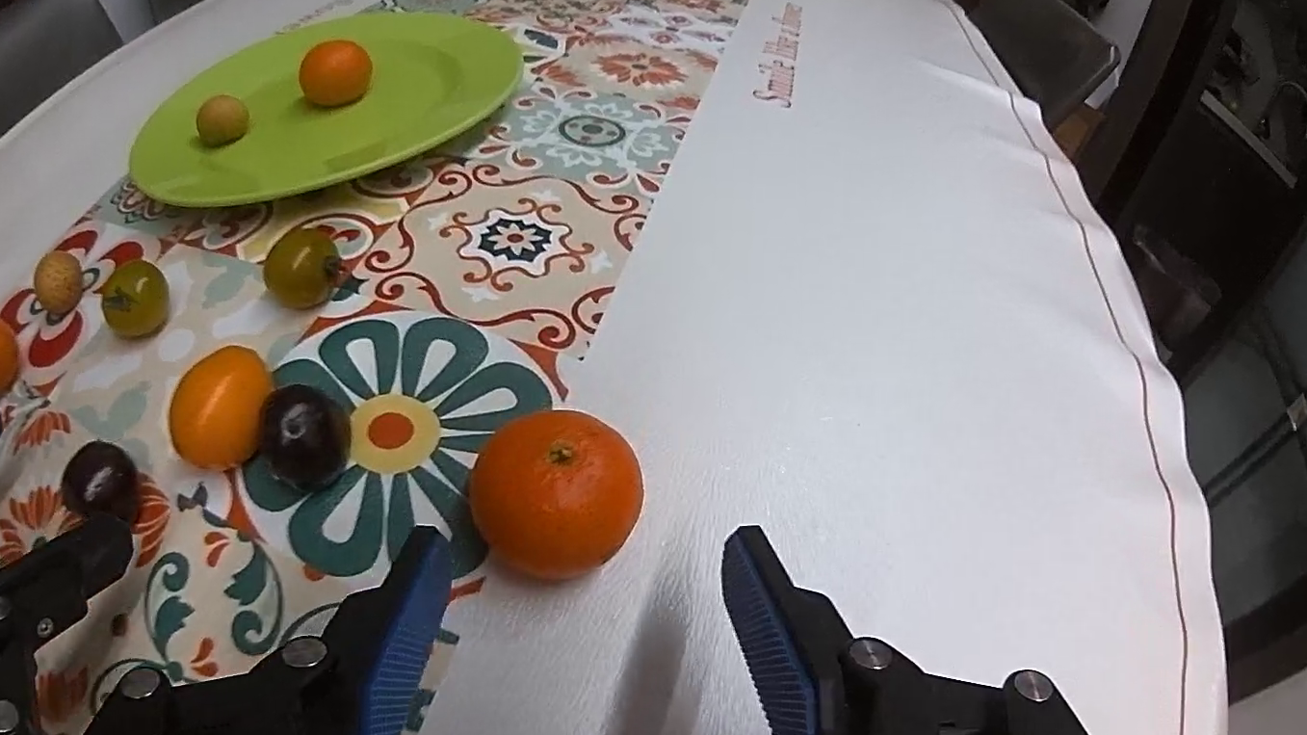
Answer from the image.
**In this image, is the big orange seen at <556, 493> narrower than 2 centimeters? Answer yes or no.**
No.

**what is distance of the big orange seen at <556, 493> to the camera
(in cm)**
Roughly 12.5 centimeters.

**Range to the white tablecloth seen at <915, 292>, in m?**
The white tablecloth seen at <915, 292> sits about 0.218 meters away.

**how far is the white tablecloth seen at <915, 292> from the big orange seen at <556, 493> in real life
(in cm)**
Somewhere around 18.0 centimeters.

